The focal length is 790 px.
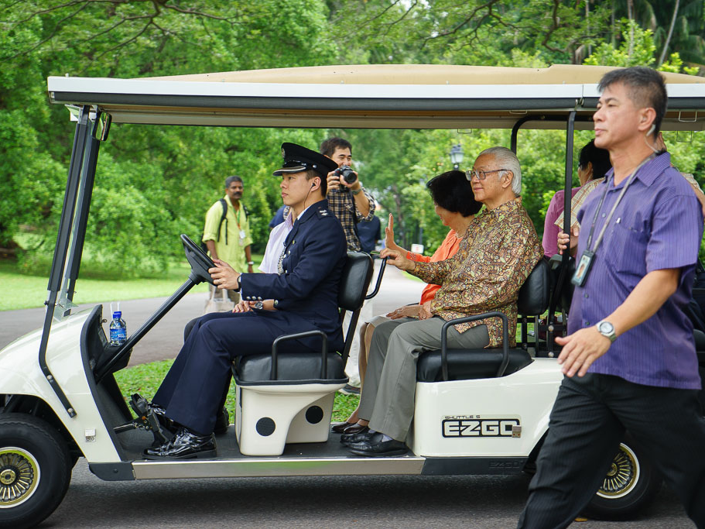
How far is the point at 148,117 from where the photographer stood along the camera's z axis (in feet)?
13.1

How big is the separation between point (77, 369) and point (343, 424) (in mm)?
1435

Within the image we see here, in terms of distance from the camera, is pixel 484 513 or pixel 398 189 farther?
pixel 398 189

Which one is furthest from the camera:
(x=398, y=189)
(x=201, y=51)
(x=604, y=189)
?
(x=398, y=189)

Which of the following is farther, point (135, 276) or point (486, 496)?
point (135, 276)

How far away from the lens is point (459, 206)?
4496 millimetres

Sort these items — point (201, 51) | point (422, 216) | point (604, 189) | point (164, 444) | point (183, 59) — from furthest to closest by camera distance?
point (422, 216) > point (183, 59) > point (201, 51) > point (164, 444) > point (604, 189)

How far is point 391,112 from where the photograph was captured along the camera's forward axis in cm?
393

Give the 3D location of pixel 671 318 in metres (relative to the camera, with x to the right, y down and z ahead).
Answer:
(0.96, 0.16, 2.37)

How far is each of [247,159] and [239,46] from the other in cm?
298

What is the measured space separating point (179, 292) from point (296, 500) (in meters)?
1.19

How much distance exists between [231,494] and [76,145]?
1.90 meters

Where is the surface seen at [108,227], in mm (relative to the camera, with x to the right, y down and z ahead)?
(-5653, -861, 18339)

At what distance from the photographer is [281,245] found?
460 cm

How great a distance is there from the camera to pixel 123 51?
13.4 m

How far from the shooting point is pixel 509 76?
3680 millimetres

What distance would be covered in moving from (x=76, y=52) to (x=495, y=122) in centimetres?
1456

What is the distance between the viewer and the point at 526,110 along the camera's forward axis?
11.7 feet

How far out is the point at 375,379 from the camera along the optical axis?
12.9ft

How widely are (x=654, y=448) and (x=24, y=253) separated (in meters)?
19.1

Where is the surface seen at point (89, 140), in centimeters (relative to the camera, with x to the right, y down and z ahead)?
(-119, -56, 357)

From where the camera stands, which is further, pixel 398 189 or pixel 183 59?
pixel 398 189

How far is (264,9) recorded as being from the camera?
11.7m
